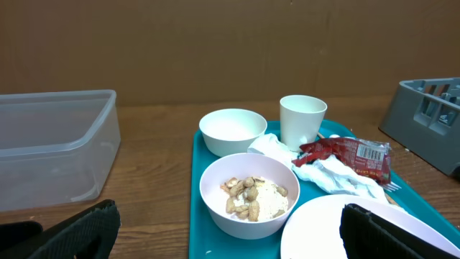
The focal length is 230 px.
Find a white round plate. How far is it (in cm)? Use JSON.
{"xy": [310, 239], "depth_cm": 26.2}
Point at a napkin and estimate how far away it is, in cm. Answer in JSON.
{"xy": [334, 177], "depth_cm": 32.4}
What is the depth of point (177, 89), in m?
0.598
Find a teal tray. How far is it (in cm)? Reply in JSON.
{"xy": [213, 244], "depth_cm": 26.2}
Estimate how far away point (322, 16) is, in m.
0.556
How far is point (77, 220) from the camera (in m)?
0.072
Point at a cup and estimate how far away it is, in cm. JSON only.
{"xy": [310, 105], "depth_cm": 41.7}
